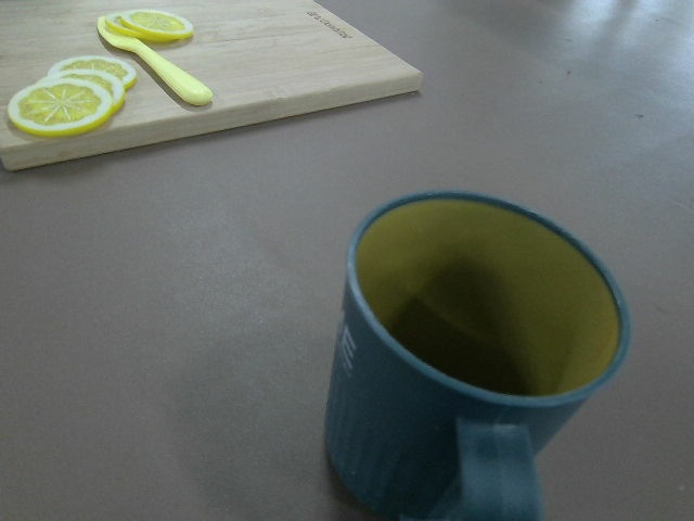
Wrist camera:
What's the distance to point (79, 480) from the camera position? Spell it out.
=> One hundred eighty-one millimetres.
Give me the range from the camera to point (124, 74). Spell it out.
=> Three hundred sixty millimetres.
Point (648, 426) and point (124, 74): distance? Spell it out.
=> Three hundred eighty-seven millimetres.
